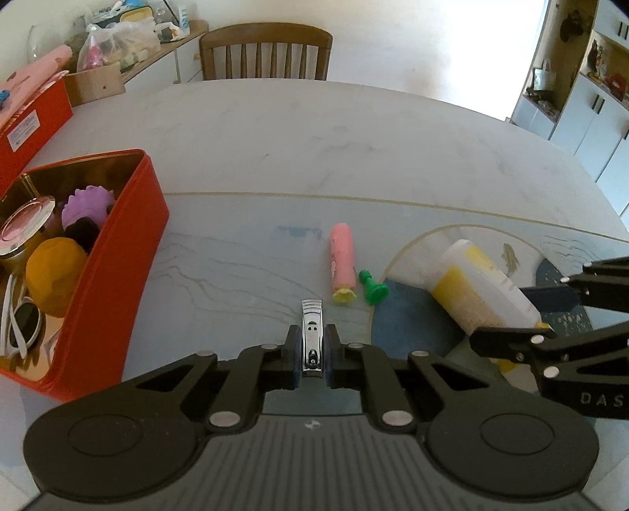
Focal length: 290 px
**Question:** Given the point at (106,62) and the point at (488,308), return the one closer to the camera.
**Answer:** The point at (488,308)

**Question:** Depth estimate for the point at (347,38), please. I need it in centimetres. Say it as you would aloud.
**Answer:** Eighty-three centimetres

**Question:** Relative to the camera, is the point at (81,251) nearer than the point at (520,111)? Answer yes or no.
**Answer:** Yes

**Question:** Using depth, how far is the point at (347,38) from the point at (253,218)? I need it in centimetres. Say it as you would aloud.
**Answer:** Ninety-nine centimetres

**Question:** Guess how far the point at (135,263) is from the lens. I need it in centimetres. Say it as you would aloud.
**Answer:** Eighteen centimetres

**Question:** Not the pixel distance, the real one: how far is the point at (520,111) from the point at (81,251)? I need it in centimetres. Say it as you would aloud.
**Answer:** Three hundred twenty-six centimetres

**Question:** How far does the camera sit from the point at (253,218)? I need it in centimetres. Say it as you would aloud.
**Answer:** Twenty-three centimetres

